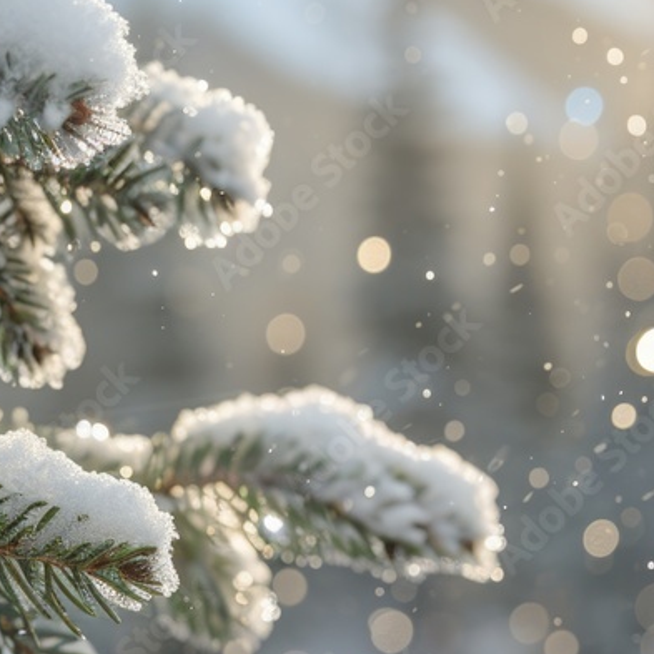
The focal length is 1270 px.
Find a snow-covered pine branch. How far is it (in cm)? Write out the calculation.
Pixel: (336, 485)
Endpoints: (170, 431), (500, 535)
Size in the image = √((500 - 170)² + (535 - 431)²) = 346 px
Physical size ≈ 12.1 cm
Distance = focal length × physical size / size in the image = 1270 × 12.1 / 346 = 44.4 cm
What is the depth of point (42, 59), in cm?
32.2
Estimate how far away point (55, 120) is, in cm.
32.0
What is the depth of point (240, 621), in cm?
49.2
